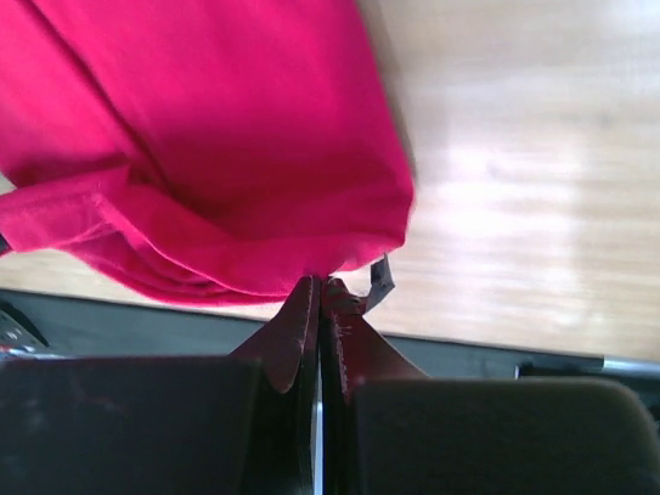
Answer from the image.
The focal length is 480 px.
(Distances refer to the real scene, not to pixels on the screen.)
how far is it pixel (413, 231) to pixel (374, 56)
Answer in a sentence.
The estimated distance from pixel (374, 56) to pixel (413, 231) is 8.8 cm.

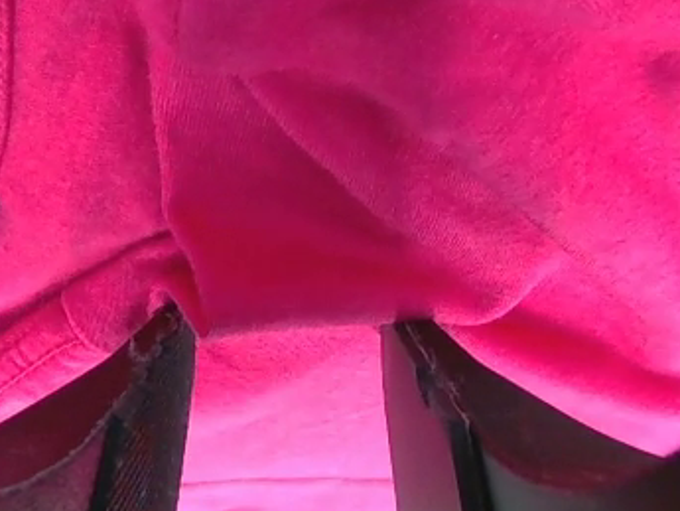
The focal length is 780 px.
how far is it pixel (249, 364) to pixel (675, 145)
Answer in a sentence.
The estimated distance from pixel (675, 145) to pixel (249, 364) is 8.5 cm.

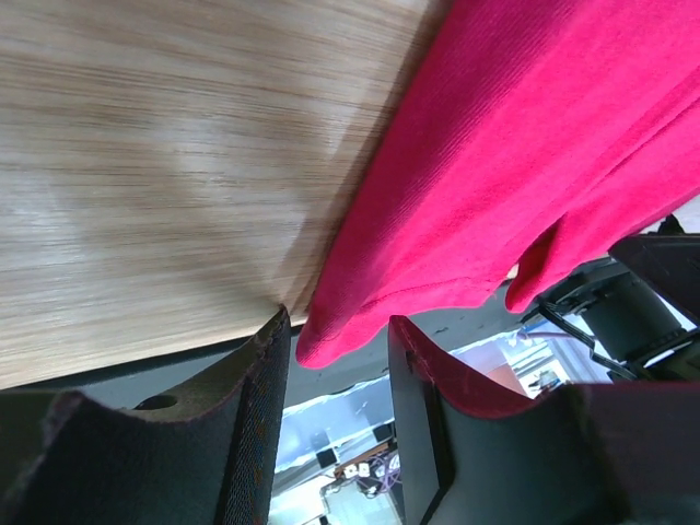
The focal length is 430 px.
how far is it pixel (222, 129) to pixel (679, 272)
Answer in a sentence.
The estimated distance from pixel (679, 272) to pixel (222, 129) is 25.9 cm.

